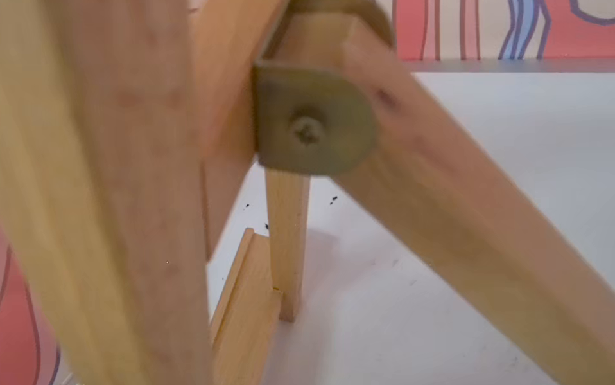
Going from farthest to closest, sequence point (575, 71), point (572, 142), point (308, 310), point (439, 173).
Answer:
1. point (575, 71)
2. point (572, 142)
3. point (308, 310)
4. point (439, 173)

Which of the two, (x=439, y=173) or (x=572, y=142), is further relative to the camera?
(x=572, y=142)

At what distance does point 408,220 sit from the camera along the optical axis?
0.273ft

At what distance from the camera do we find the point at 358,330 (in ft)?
0.908

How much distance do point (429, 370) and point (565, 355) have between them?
0.156 meters

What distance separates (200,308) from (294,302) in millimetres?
217

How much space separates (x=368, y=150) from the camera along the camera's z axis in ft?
0.235

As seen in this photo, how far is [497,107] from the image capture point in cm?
37.2

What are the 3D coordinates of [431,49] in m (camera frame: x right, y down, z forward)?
(0.111, -0.126, 0.463)

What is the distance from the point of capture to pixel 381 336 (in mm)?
269

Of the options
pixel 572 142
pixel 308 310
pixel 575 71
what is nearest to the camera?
pixel 308 310

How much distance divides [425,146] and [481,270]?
0.088 feet

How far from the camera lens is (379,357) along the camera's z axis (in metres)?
0.260

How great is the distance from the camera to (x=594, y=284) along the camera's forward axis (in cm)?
10.7

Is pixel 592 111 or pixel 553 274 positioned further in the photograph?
pixel 592 111

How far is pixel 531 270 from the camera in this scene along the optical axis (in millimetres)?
89

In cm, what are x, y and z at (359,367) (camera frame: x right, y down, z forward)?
(2.8, 9.6, 25.9)

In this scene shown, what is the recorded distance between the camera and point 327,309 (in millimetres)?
293

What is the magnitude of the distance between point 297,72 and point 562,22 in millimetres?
387

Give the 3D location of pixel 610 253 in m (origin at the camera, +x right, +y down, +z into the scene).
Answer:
(0.151, 0.031, 0.265)

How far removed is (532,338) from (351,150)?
5.9 centimetres

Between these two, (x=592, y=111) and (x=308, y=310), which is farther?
(x=592, y=111)

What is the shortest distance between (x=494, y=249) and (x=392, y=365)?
0.190 meters
